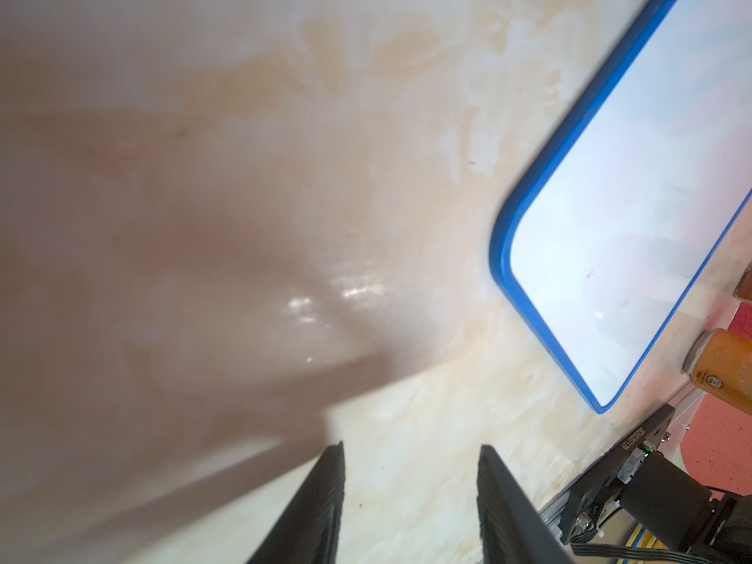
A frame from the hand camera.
Query: wrist view, how much up or down to line the jaws with the board seen at (662, 187)? Reply in plain English.
Result: In the end effector's frame, the board seen at (662, 187)'s up/down displacement from the approach line is 0.052 meters up.
Query: Looking down the gripper's axis, how far ahead of the tips is the board seen at (662, 187)? Reply in plain English.
Result: Along where the gripper points, the separation between its tips and the board seen at (662, 187) is 0.091 meters.
Query: Relative to the TCP, is the board seen at (662, 187) off to the right? (yes/no)
Result: Yes.
